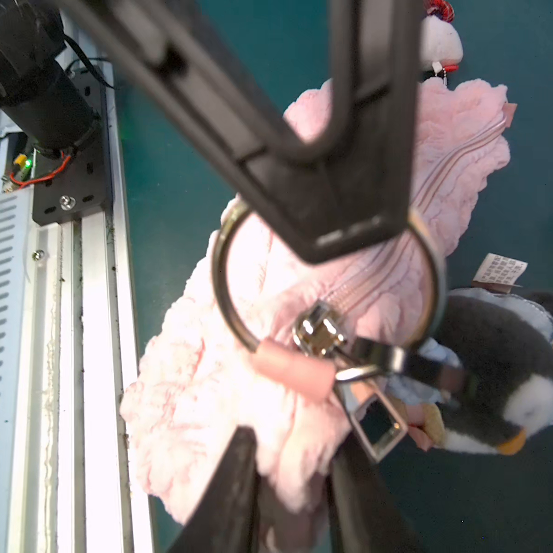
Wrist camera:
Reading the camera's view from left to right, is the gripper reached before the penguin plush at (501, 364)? Yes
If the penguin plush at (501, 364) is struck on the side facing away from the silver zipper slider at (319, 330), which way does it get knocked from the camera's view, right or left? Left
